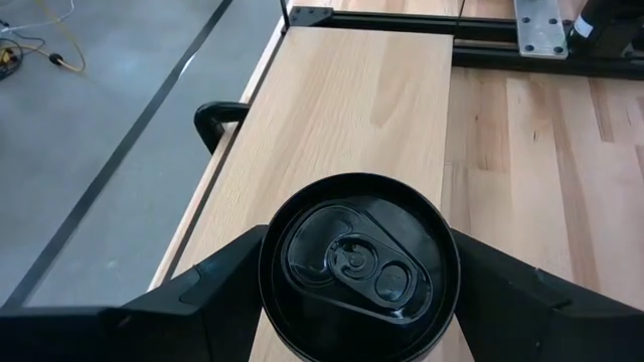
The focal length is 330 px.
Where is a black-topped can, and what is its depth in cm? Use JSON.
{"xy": [360, 269], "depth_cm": 8.7}
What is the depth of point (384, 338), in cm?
8.0
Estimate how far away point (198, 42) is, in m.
1.93
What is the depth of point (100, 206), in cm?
137.6
